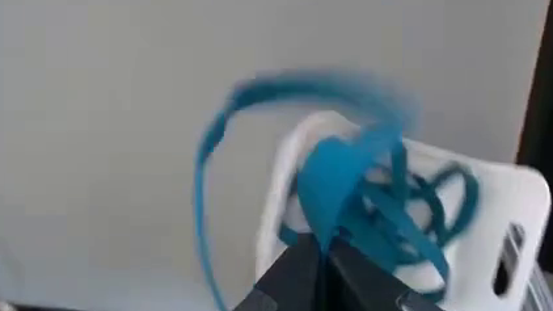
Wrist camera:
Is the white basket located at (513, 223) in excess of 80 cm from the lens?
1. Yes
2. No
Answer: 2
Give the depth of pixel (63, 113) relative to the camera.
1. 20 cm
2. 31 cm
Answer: 2
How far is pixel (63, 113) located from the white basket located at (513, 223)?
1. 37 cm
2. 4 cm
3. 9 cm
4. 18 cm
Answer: 1
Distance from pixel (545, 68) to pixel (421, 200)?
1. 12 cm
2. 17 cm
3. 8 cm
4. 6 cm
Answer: 2
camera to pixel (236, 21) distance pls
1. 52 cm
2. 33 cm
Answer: 2
